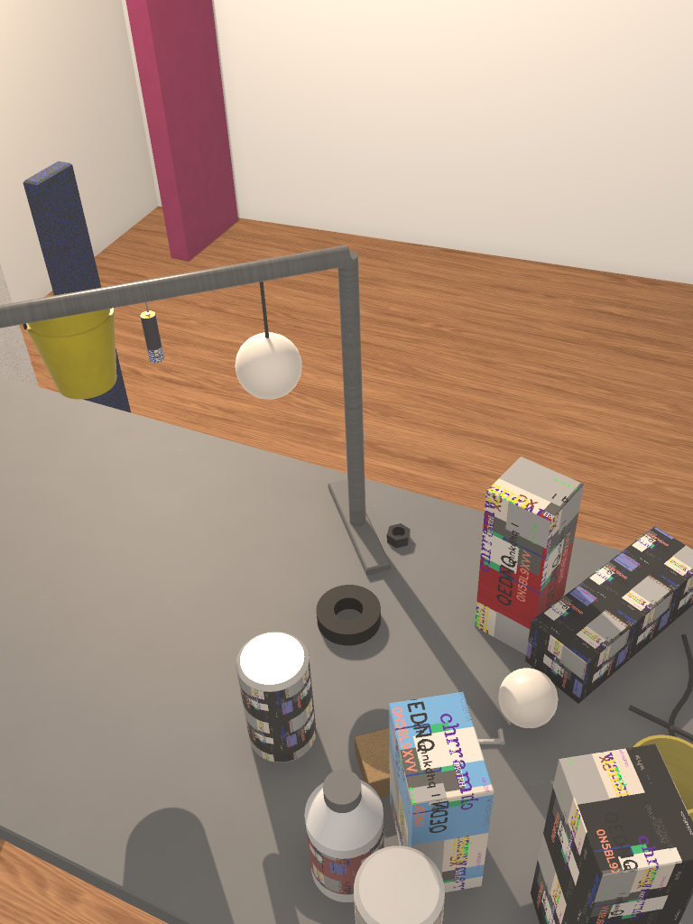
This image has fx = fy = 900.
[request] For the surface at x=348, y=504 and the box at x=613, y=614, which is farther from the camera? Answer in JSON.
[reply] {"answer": "surface at x=348, y=504"}
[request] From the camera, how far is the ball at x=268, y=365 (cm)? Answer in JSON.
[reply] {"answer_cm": 89.0}
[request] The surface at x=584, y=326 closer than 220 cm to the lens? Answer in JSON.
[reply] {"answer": false}
